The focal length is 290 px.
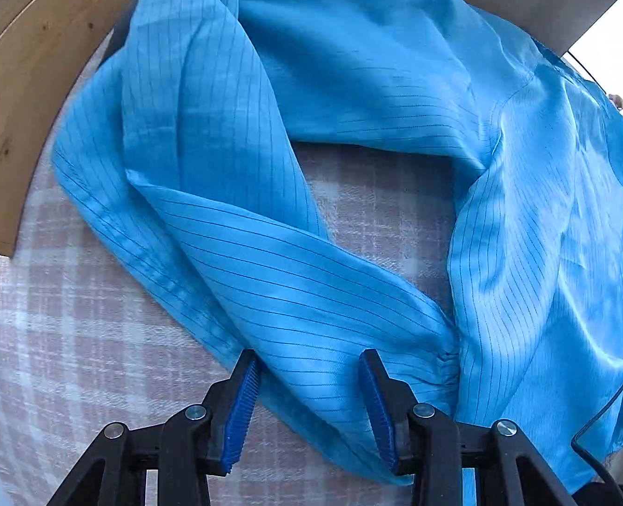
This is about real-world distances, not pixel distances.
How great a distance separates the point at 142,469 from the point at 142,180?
0.127 m

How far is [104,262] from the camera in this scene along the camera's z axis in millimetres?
137

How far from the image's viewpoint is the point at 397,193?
0.577 feet

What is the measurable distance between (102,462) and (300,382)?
0.089m

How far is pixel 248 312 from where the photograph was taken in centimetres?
12.0

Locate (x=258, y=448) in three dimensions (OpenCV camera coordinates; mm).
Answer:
(-32, 114, 138)

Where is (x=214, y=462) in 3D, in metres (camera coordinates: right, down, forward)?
(-0.027, 0.058, 0.060)

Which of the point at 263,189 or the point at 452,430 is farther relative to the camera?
the point at 263,189

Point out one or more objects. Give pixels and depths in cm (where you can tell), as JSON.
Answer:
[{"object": "pink-and-white checked blanket", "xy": [82, 338], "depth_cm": 12.8}, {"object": "bright blue pinstriped garment", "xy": [361, 82]}, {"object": "black cable", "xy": [619, 491]}]

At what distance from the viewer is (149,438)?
67 millimetres

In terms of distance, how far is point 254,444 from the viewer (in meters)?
0.138

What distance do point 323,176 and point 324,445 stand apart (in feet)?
0.519

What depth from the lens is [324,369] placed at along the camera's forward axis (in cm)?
12.2

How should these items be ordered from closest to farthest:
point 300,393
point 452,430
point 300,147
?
point 452,430 → point 300,393 → point 300,147

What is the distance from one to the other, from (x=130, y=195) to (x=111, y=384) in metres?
0.111

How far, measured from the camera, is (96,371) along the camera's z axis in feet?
0.414

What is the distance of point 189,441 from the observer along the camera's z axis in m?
0.063

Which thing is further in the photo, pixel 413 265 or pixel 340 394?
pixel 413 265
